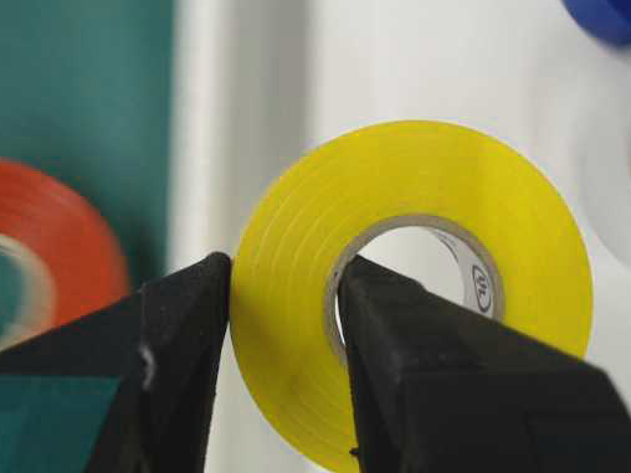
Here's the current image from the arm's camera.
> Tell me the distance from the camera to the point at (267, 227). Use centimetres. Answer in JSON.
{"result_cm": 13.5}
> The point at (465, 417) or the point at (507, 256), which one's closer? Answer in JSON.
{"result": "point at (465, 417)"}
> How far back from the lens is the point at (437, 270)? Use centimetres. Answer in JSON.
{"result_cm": 25.5}
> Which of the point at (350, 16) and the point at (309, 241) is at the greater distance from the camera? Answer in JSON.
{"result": "point at (350, 16)"}
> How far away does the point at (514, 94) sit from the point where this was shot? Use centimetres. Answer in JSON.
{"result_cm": 26.5}
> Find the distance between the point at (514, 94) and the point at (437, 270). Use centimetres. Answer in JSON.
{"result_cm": 6.3}
